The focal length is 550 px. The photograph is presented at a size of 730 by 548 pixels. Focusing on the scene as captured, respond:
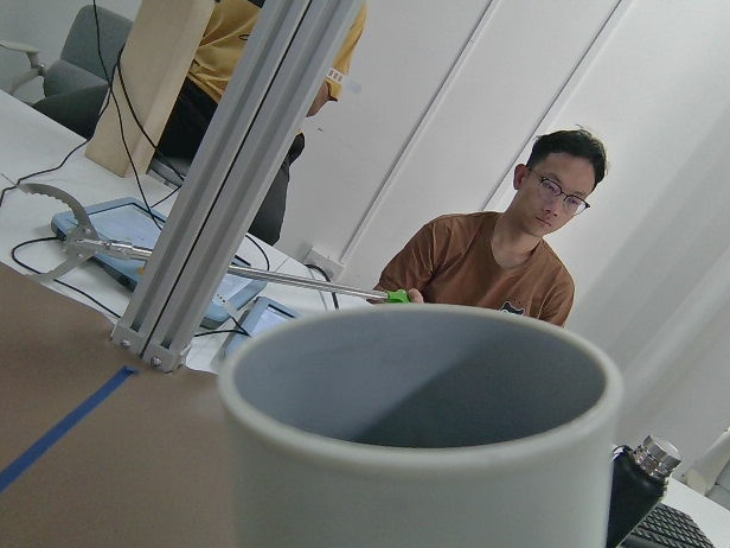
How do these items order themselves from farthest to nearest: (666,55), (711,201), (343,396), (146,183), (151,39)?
(711,201) > (666,55) > (146,183) > (151,39) > (343,396)

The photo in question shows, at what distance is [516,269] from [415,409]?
4.413 ft

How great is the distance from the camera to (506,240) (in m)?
1.433

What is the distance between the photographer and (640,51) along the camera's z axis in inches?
83.96

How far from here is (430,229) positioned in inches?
57.47

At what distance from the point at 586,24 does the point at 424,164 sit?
0.810 metres

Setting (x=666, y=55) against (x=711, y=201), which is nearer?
(x=666, y=55)

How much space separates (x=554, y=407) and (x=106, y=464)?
1.229ft

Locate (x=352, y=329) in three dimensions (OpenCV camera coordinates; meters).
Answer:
(-0.003, 0.015, 0.149)

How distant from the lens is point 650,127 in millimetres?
2218

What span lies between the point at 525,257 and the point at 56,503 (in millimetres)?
1276

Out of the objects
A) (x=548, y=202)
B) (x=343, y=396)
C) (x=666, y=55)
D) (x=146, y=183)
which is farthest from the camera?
(x=666, y=55)

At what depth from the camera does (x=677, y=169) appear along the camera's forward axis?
225.8cm

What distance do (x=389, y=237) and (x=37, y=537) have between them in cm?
217.0

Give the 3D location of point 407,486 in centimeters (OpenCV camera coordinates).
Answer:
(0.7, 3.5, 9.0)

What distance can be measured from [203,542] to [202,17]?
0.986 metres

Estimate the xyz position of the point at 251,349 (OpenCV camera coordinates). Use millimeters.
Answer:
(-27, 18, 130)

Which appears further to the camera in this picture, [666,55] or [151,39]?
[666,55]

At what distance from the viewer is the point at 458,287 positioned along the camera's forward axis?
1.451 m

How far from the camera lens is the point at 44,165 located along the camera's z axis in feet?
3.268

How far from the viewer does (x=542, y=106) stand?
222.8 cm

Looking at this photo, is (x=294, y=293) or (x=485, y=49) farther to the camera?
(x=485, y=49)

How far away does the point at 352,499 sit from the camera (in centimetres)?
9.2
